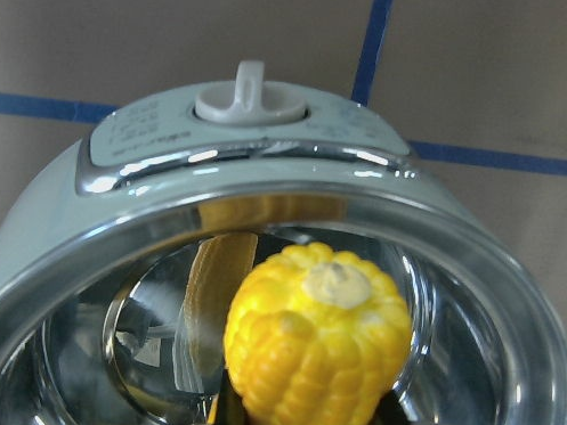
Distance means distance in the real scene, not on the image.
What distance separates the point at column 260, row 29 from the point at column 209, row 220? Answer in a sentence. The 3D distance between the point at column 260, row 29 and the point at column 209, row 220 comes to 147 mm.
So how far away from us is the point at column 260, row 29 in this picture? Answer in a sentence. Along the camera's viewing axis, the point at column 260, row 29 is 261 mm out.
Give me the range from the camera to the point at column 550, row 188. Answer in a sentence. From the viewpoint of this photo, the point at column 550, row 188 is 332 mm away.
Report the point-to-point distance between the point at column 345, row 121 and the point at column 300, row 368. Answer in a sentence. The 3D distance between the point at column 345, row 121 and the point at column 300, row 368 comes to 86 mm.
